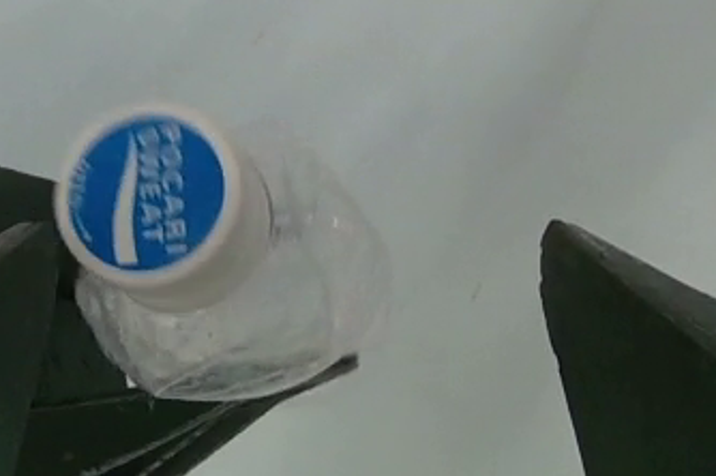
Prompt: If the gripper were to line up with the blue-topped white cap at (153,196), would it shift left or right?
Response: left

